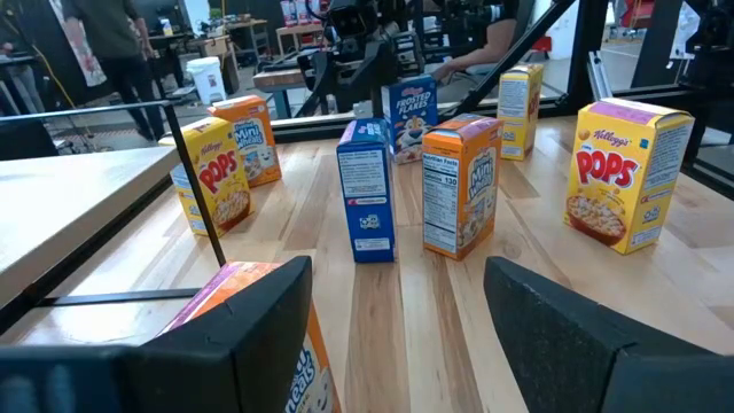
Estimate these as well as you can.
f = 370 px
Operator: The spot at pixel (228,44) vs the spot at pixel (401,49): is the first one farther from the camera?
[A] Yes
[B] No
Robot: [A]
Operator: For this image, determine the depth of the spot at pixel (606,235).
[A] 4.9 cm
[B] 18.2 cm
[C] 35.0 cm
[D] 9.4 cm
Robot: [C]
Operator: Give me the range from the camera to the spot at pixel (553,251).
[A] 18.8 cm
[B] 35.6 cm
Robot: [B]
